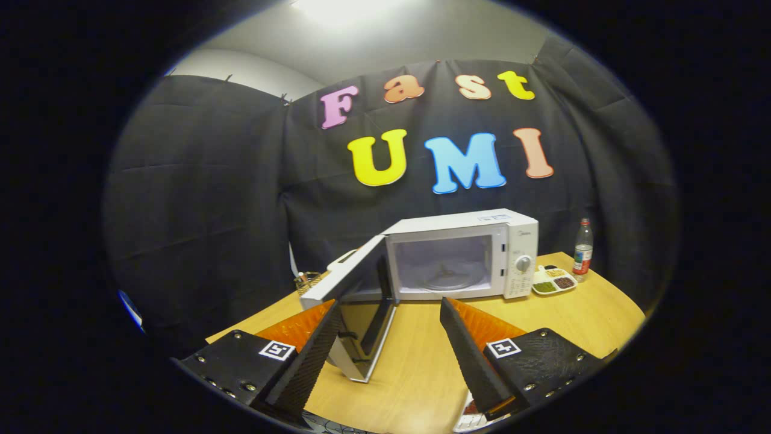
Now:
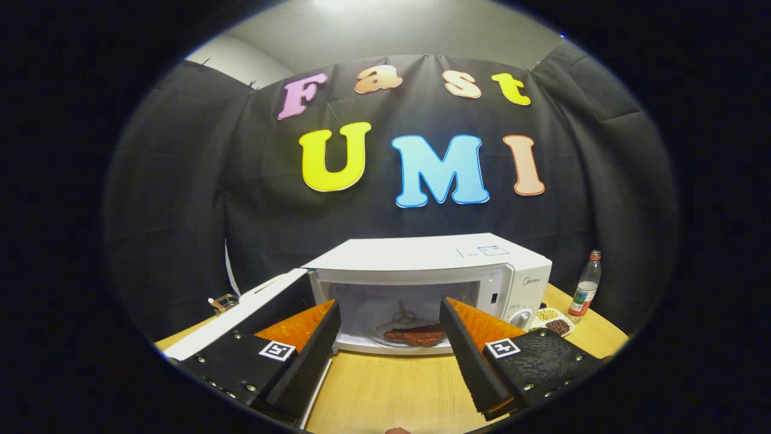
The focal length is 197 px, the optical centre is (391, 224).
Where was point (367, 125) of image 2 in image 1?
[403, 131]
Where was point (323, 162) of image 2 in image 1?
[372, 163]
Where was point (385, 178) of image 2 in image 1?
[422, 172]
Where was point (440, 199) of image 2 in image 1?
[466, 185]
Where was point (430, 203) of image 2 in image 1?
[459, 189]
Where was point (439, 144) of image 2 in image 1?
[462, 142]
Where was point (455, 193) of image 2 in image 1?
[478, 180]
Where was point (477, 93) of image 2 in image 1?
[487, 94]
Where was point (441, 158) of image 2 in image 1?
[464, 153]
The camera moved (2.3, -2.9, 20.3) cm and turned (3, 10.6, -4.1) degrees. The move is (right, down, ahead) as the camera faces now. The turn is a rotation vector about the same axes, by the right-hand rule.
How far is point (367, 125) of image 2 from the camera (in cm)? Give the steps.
Same point in image 1: (403, 131)
Lens distortion: too large to triangulate
Depth by eye ≈ 69.6 cm
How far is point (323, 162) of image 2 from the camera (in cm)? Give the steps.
Same point in image 1: (372, 163)
Lens distortion: too large to triangulate
Depth by eye ≈ 71.7 cm
